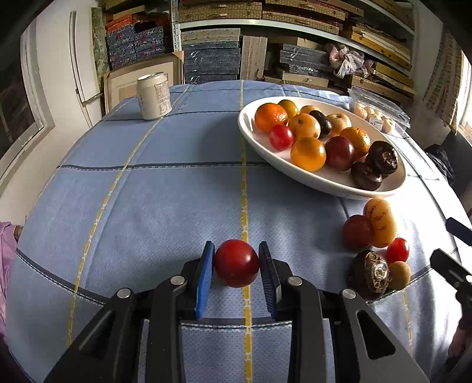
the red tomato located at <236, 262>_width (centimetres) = 2.9
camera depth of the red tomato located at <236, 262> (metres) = 0.106
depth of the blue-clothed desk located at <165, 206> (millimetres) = 169
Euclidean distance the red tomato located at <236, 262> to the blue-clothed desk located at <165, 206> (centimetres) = 10.0
